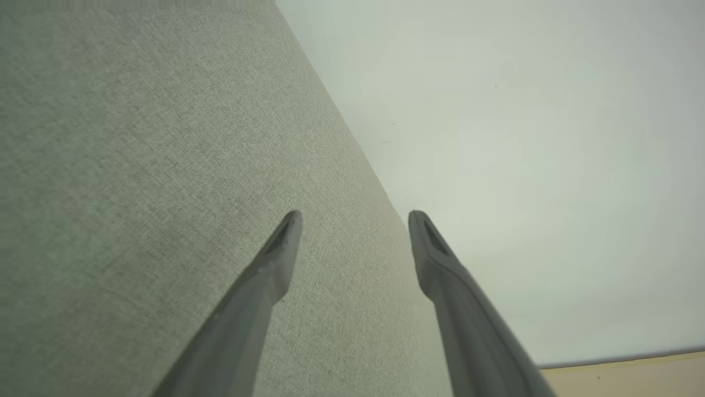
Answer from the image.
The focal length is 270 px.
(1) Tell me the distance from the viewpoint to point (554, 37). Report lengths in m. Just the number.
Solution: 0.430
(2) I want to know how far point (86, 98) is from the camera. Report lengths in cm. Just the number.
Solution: 11.1
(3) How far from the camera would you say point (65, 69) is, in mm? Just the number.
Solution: 107
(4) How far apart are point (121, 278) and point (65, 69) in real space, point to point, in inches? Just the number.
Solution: 3.6
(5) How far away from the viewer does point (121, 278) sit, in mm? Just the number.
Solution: 107
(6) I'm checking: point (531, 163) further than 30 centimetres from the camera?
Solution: Yes.
